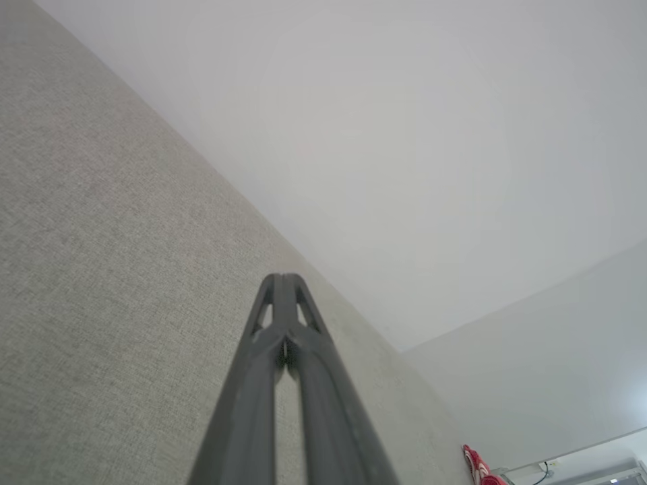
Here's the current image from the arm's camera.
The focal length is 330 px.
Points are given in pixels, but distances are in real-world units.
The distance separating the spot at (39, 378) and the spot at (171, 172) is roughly 209 millimeters.
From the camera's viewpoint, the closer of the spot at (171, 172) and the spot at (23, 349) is the spot at (23, 349).
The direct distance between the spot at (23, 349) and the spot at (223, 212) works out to 217 millimeters.
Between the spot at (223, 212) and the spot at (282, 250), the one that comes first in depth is the spot at (223, 212).
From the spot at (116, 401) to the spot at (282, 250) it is 252 millimeters.
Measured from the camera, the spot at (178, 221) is 265 millimeters away.
